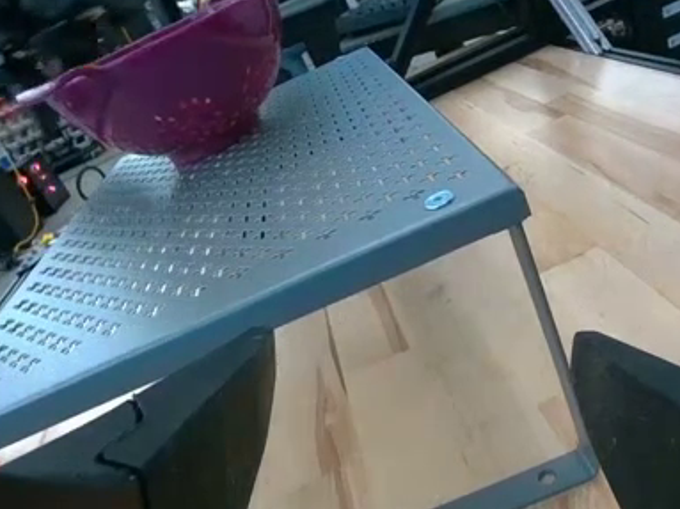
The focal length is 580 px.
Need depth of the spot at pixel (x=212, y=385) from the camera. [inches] 3in.
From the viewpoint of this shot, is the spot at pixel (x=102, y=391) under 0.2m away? Yes.
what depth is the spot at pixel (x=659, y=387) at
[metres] 0.08m.
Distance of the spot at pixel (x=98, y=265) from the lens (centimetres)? 24cm.
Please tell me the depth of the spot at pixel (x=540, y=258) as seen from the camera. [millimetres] 370mm.
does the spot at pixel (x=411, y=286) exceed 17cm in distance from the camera Yes.
